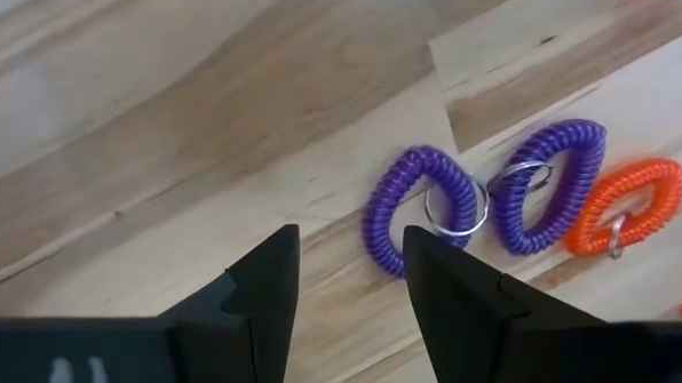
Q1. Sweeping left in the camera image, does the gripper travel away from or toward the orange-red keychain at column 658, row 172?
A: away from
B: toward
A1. A

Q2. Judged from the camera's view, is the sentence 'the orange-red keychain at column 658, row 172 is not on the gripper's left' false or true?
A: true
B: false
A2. A

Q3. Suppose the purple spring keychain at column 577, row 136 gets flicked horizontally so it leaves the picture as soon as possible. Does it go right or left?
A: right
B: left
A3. A

